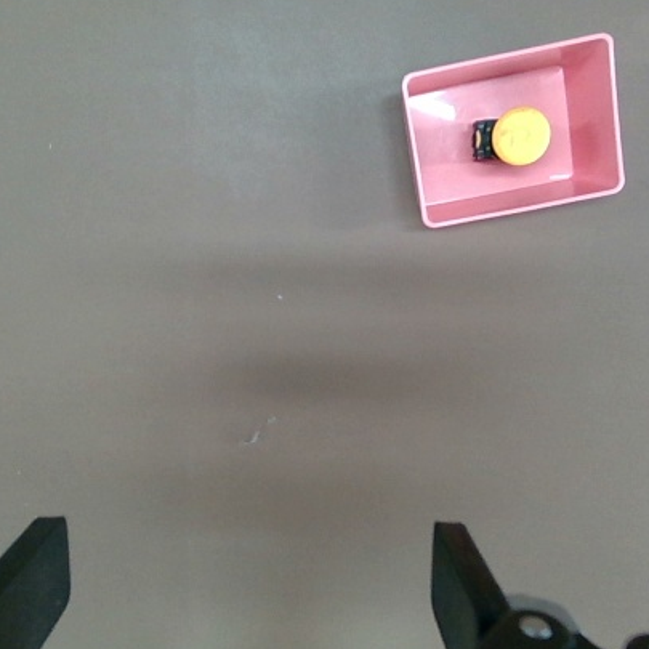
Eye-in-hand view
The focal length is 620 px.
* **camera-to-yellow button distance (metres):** 0.42
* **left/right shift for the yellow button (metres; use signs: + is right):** +0.17
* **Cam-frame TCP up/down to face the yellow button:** up
